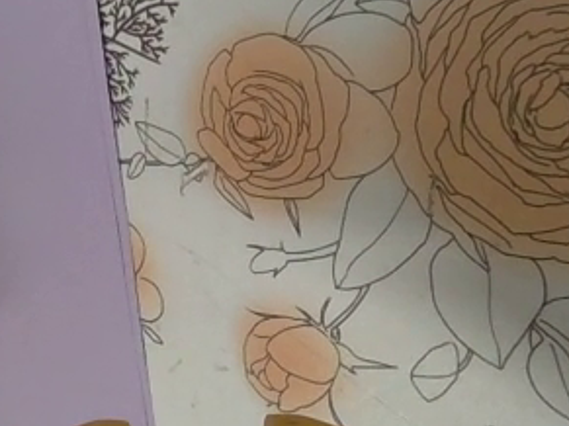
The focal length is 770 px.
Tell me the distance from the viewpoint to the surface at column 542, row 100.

9.8cm.

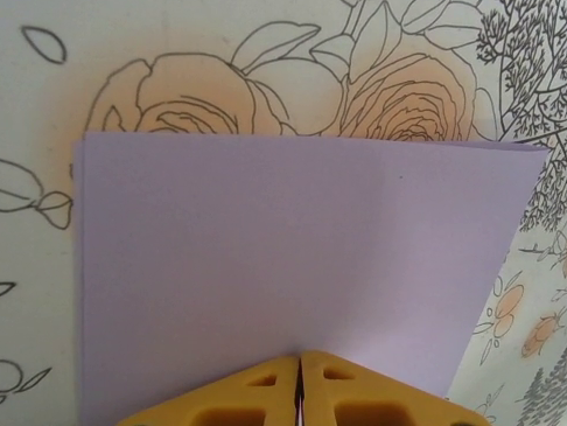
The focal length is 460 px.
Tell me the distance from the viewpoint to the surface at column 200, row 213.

6.6cm.

